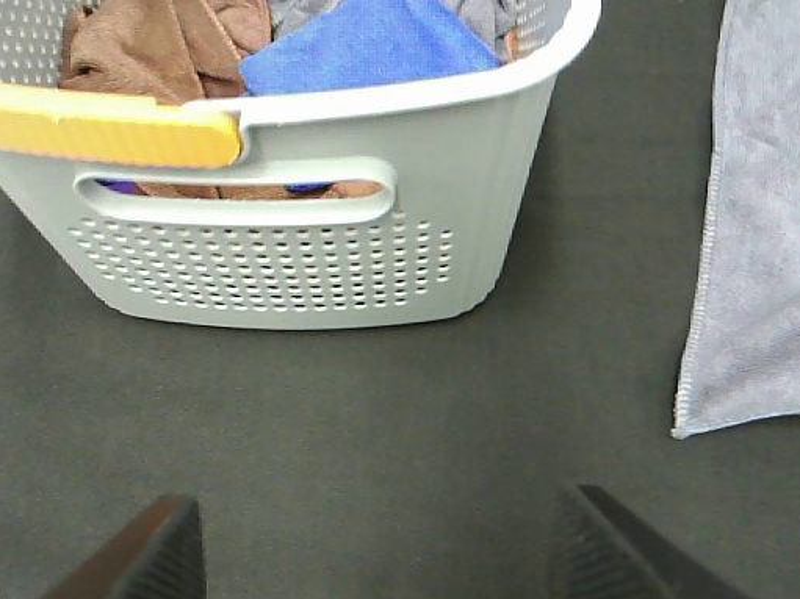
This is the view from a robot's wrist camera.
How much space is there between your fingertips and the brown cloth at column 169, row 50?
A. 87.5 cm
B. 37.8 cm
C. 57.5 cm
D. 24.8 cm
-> B
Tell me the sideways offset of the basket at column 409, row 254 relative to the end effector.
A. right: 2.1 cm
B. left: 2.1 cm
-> A
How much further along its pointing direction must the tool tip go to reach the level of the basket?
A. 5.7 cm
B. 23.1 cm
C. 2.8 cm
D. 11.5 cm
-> B
